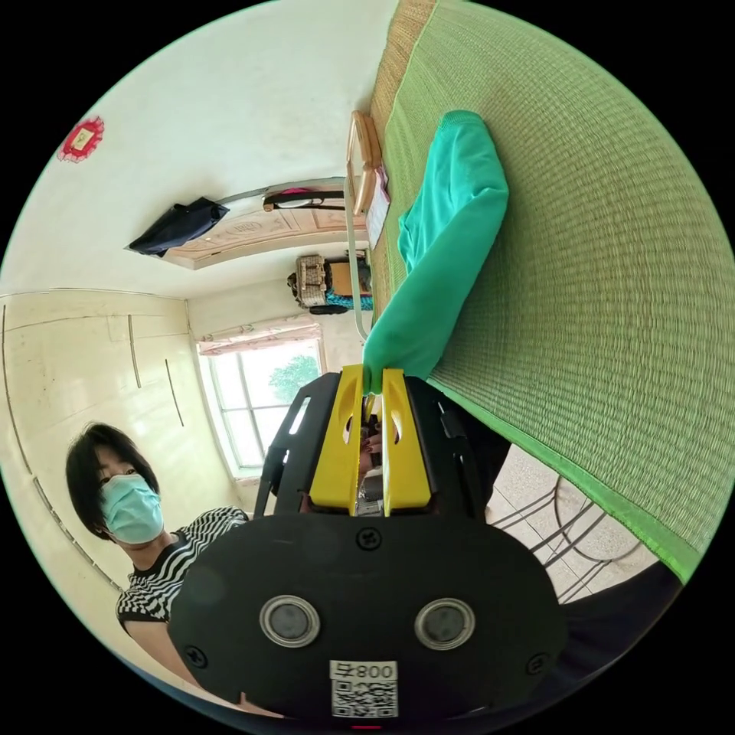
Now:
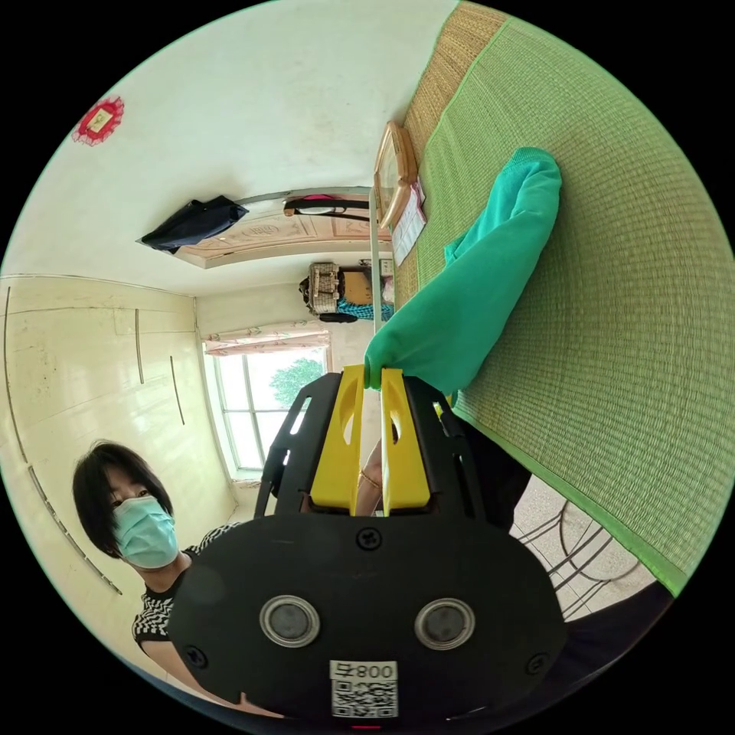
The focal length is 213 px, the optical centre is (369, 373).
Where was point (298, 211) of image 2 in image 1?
[277, 206]
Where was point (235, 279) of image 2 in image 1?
[224, 279]
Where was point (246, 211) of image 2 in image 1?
[227, 210]
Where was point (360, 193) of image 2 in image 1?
[336, 183]
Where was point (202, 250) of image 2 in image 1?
[190, 252]
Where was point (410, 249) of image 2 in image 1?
[380, 231]
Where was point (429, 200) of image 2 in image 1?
[391, 181]
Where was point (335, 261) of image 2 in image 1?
[320, 253]
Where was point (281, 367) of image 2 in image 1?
[279, 365]
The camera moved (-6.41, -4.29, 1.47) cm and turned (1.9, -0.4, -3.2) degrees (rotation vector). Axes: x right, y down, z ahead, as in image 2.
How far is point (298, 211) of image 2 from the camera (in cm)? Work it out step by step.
In image 1: (277, 206)
Lens distortion: too large to triangulate
Depth by eye ≈ 93.3 cm
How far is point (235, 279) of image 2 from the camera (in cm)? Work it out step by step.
In image 1: (224, 279)
Lens distortion: too large to triangulate
Depth by eye ≈ 213.3 cm
